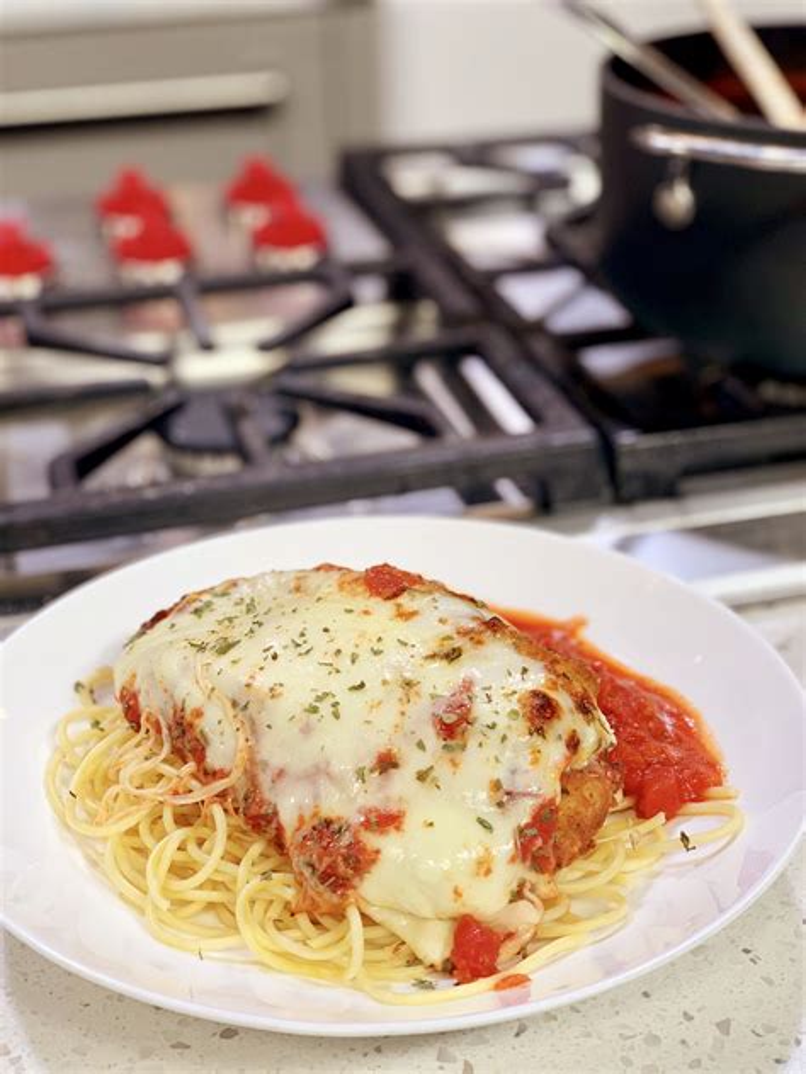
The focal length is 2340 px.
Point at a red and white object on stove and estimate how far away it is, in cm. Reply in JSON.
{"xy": [153, 252], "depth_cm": 136.7}
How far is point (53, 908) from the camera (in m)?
0.799
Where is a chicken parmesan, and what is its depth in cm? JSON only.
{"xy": [369, 779], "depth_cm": 79.7}
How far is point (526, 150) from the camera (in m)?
1.551
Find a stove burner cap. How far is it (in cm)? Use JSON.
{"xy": [223, 418], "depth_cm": 112.8}
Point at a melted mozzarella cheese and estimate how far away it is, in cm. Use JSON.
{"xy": [374, 728], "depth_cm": 80.5}
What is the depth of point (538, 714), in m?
0.809
